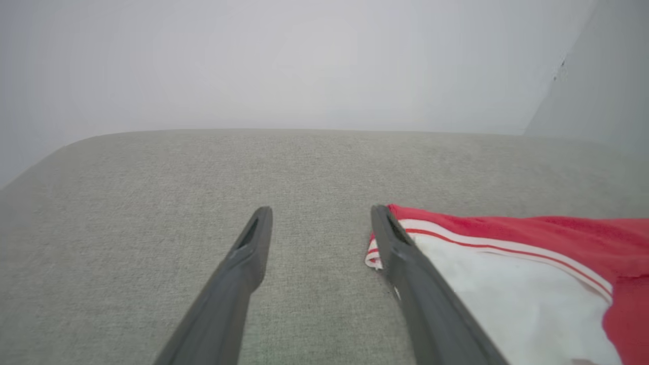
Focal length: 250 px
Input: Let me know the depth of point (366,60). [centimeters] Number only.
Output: 52.3
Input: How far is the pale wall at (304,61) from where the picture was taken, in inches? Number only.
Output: 19.9
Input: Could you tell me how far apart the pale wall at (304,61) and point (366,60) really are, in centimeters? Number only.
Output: 13.0
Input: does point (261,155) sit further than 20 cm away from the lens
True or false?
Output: True.
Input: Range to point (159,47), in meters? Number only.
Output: 0.450
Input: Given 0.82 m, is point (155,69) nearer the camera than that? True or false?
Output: True.
